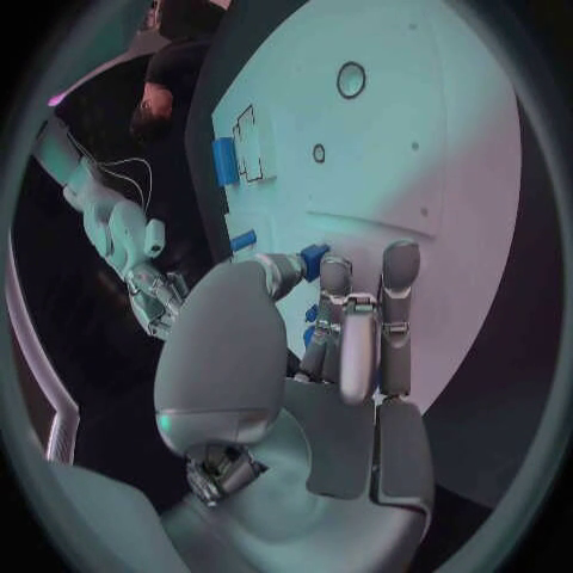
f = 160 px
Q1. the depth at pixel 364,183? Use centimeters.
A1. ~9.8 centimeters

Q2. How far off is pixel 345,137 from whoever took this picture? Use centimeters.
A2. ~9.4 centimeters

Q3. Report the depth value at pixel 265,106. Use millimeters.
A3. ~125 millimeters

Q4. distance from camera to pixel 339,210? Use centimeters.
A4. ~11.9 centimeters

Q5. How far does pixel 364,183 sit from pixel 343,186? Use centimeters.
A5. ~1.7 centimeters

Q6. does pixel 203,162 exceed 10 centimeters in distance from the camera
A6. yes

